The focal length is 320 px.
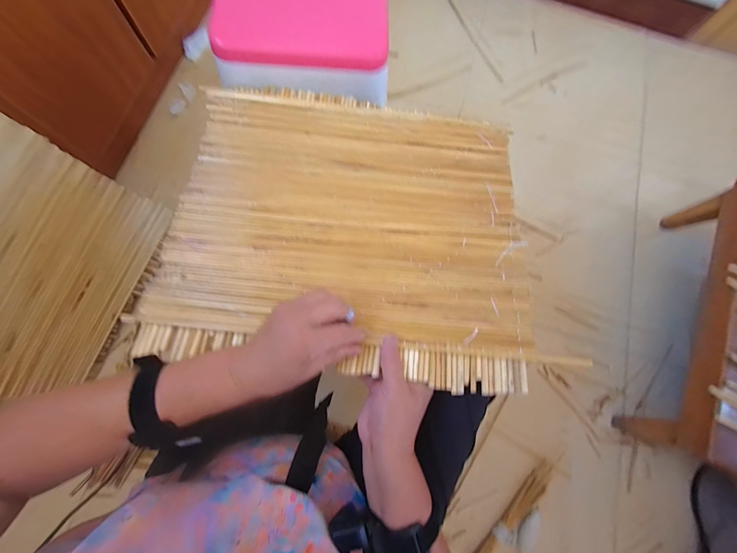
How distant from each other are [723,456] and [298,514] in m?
1.067

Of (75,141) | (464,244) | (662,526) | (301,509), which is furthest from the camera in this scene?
(662,526)

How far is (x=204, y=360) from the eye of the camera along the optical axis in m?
0.298

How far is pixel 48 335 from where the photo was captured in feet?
2.006

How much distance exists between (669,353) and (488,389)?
884mm

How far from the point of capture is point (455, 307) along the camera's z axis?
35.2 cm

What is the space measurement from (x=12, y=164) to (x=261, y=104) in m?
0.435

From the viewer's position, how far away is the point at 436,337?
0.337 m

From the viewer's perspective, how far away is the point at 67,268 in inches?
24.22

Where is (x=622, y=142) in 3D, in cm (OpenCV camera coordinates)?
(81.8, -43.2, 101.5)

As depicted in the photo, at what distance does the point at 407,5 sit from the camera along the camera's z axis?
41.66 inches

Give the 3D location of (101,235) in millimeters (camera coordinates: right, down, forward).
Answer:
(-557, -86, 659)

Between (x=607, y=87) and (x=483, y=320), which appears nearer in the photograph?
(x=483, y=320)

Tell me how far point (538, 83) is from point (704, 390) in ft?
3.108

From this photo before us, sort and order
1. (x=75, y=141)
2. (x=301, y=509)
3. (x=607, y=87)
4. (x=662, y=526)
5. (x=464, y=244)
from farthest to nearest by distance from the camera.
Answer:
(x=607, y=87), (x=662, y=526), (x=75, y=141), (x=464, y=244), (x=301, y=509)

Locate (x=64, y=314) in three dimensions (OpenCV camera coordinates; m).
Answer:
(-0.604, 0.076, 0.626)

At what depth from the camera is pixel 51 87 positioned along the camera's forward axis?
2.077 feet

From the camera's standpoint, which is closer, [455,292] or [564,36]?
[455,292]

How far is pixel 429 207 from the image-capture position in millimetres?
410

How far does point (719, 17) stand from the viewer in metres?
1.041

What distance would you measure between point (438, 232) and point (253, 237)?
0.767 feet

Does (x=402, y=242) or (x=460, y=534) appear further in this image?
(x=460, y=534)

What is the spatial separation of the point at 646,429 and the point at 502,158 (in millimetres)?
751
